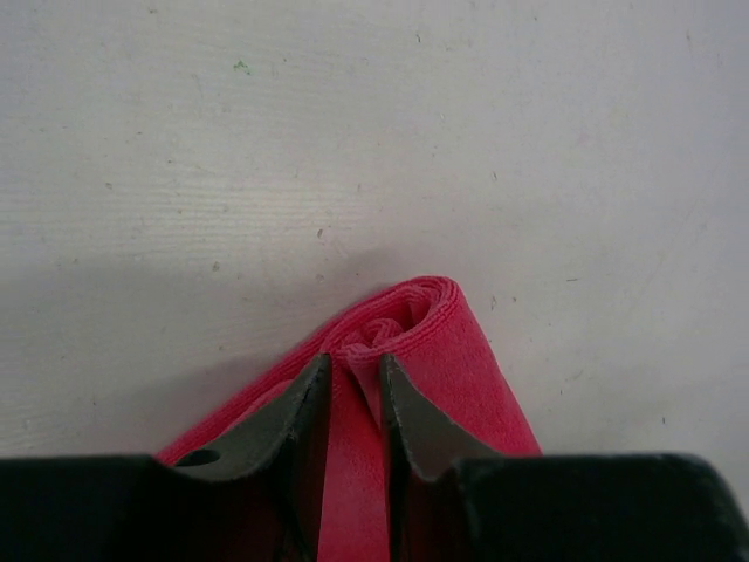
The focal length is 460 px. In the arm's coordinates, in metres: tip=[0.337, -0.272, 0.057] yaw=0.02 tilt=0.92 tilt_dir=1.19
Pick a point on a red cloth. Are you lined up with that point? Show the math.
Red cloth: at (464, 374)
Spot straight below the gripper: (311, 342)
Offset right in the image ~ 0.047 m
Offset up in the image ~ -0.010 m
Image right, in the arm's axes = (cos(yaw), sin(yaw)) = (cos(0.02), sin(0.02)) = (1.000, 0.020)
Image up, in the arm's axes = (-sin(yaw), cos(yaw)) = (-0.020, 1.000)
Move = offset right * image right + offset up * image up = 0.047 * (1.000, 0.020) + (-0.010) * (-0.020, 1.000) = (0.047, -0.009) m
Goal = tip + move = (0.337, -0.272) + (0.047, -0.009) = (0.384, -0.281) m
Length of the move = sqrt(0.047**2 + (-0.009)**2) = 0.048 m
Lined up (within 0.02 m)? 0.048 >= 0.02, so no
